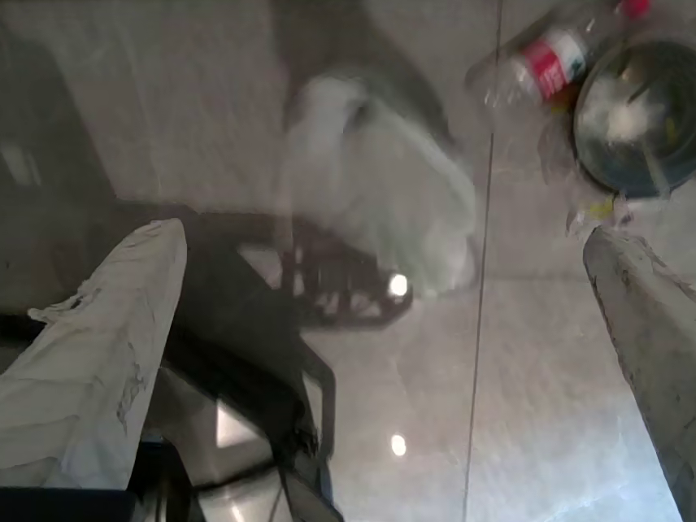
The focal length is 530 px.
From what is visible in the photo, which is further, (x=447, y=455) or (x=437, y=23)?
(x=447, y=455)

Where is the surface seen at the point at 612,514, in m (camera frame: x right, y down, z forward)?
(0.411, 0.394, 0.804)

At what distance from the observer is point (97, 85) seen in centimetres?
67.5

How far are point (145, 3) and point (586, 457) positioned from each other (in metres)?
0.87

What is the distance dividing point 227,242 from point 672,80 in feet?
1.86

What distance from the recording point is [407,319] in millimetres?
738

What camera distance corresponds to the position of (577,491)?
0.80 metres

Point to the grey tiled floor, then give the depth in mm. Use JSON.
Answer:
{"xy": [392, 482], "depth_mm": 804}

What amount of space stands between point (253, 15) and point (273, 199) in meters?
0.23

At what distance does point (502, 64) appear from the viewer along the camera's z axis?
652 millimetres

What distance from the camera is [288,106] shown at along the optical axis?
0.67 meters

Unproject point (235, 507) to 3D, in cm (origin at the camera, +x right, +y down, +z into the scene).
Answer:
(-11.8, 25.7, 54.0)

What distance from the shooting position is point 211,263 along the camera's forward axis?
729 millimetres

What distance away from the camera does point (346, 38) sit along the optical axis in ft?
2.13

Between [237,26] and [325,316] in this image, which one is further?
[325,316]

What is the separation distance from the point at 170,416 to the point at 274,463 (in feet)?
0.39

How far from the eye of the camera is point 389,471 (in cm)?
79.9
